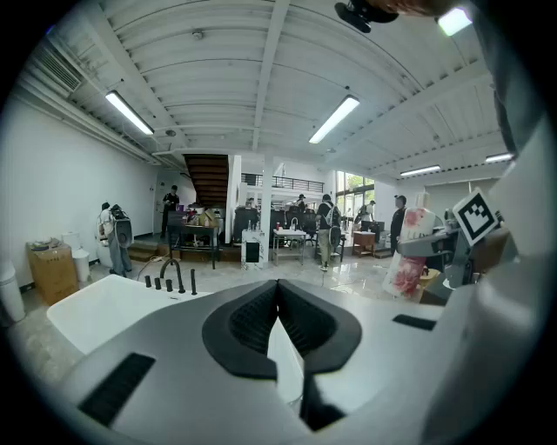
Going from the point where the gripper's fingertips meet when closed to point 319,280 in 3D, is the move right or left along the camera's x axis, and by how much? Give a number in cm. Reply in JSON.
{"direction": "right", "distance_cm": 78.0}

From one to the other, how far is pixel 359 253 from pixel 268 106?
14.143 feet

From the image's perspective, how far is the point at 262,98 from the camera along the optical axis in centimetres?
137.4

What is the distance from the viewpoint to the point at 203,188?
392.5 centimetres

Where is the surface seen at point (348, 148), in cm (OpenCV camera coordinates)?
(147.9, -150.5, 235.0)

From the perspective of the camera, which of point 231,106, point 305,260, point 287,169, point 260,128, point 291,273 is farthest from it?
point 287,169

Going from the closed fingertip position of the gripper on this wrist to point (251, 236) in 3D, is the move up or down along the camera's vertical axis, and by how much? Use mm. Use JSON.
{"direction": "down", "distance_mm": 281}

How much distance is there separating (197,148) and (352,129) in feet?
10.681

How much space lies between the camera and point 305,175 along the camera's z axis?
20.153 ft

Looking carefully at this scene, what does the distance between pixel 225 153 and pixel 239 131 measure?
2.410 feet

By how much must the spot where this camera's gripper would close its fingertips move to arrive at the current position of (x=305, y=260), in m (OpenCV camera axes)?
(0.706, 1.008, 3.202)

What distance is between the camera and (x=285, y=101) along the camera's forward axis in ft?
5.028

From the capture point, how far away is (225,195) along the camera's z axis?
4.377 meters

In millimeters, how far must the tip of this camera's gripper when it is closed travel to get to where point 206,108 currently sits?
2609

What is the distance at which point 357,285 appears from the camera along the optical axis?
6.567ft

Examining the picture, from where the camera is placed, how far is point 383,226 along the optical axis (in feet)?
15.660

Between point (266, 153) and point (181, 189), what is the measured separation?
3651mm

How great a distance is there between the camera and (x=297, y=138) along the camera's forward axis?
255.9 cm

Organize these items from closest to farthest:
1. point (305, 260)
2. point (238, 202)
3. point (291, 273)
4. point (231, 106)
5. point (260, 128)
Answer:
point (231, 106)
point (260, 128)
point (291, 273)
point (305, 260)
point (238, 202)

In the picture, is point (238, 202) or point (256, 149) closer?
point (256, 149)

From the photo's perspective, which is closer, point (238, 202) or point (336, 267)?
point (336, 267)

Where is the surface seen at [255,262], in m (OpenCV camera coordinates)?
(-0.454, 0.861, 2.581)

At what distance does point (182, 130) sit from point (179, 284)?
2.940 metres

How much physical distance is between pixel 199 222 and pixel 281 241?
2073 mm

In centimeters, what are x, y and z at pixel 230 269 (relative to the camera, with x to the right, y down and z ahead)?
(-94.9, 100.2, 244.5)

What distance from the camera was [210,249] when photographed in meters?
2.552

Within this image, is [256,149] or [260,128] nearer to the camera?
[260,128]
